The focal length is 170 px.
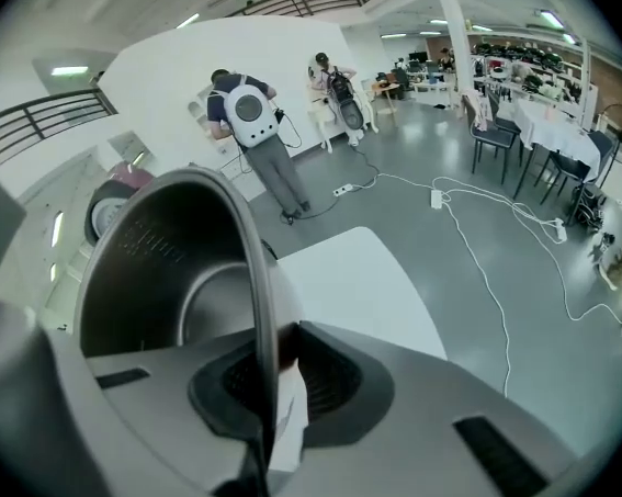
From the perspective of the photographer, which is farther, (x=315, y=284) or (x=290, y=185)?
(x=290, y=185)

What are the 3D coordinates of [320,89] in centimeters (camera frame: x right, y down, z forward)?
(17.2, -224.8, 178.2)

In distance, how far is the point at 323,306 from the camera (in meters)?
0.420

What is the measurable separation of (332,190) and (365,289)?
1.752 meters

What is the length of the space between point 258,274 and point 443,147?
2730 millimetres

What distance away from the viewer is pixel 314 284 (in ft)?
1.537

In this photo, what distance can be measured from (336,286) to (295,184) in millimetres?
1524

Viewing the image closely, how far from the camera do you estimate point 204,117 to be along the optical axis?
6.112 ft

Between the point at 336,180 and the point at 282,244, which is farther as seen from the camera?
the point at 336,180

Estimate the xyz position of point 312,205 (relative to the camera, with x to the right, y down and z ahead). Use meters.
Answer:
(0.015, -0.511, 1.932)

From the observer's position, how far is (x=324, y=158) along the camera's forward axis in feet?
8.479

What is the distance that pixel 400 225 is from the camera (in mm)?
1302

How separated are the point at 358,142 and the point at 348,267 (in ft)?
9.308

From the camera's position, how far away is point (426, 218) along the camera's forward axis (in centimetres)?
123.6

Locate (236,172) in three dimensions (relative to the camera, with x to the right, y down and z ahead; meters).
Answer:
(-1.161, -1.186, 2.296)

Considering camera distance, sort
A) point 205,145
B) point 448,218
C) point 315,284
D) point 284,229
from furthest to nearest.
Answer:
1. point 205,145
2. point 284,229
3. point 448,218
4. point 315,284

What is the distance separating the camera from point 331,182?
2.057 m

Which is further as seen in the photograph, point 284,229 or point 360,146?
point 360,146

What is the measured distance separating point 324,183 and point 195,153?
2348 mm

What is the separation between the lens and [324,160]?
8.341 ft

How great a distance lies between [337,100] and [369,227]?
6.335 ft

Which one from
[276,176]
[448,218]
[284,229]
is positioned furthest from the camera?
[284,229]

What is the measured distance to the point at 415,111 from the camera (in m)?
2.630
